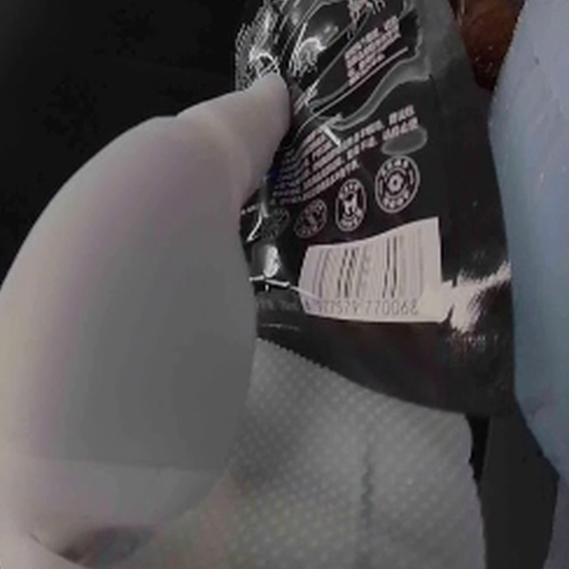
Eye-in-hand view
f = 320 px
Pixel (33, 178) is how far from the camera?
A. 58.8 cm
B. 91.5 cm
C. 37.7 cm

A. 58.8 cm

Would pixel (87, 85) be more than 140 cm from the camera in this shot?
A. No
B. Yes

A. No

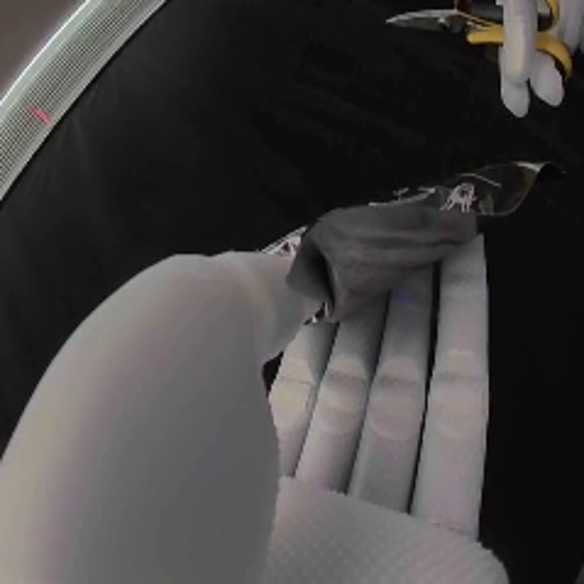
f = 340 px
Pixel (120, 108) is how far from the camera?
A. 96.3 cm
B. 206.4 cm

A. 96.3 cm

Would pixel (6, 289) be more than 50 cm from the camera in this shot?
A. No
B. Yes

B. Yes

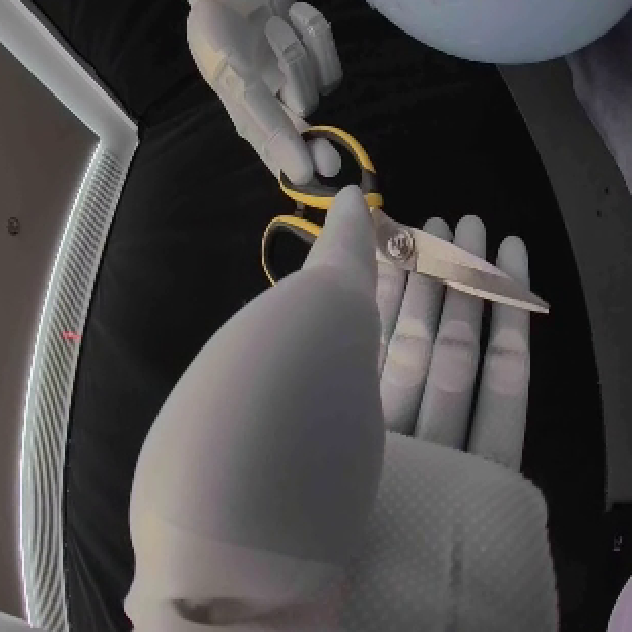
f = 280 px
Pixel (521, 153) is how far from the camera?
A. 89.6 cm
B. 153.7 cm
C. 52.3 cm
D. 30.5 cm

C. 52.3 cm

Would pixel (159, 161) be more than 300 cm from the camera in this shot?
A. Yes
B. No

B. No

